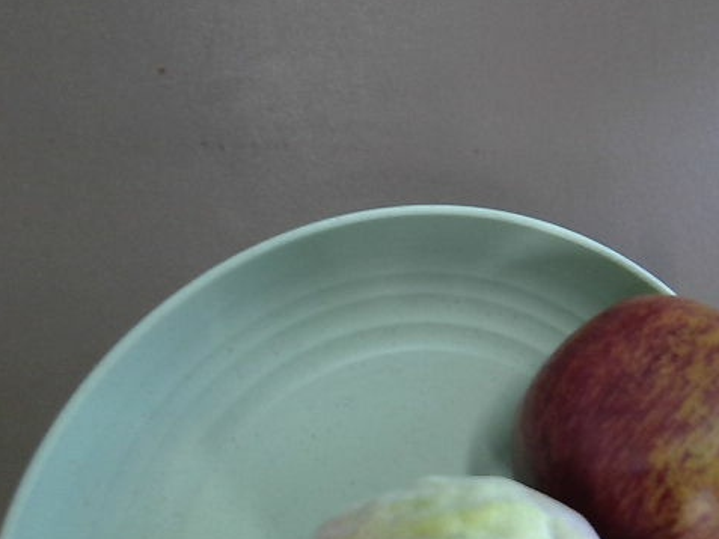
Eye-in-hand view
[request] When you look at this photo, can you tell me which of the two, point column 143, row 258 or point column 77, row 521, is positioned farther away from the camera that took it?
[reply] Point column 143, row 258
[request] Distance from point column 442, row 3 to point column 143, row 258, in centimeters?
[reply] Approx. 12.7 centimetres
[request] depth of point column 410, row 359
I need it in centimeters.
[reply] Approx. 21.2 centimetres
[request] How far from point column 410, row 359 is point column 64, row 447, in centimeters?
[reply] Approx. 9.7 centimetres
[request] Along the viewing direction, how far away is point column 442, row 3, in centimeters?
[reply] Approx. 23.6 centimetres
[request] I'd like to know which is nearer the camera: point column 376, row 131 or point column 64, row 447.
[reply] Point column 64, row 447
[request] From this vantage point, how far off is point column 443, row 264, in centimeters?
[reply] Approx. 20.7 centimetres
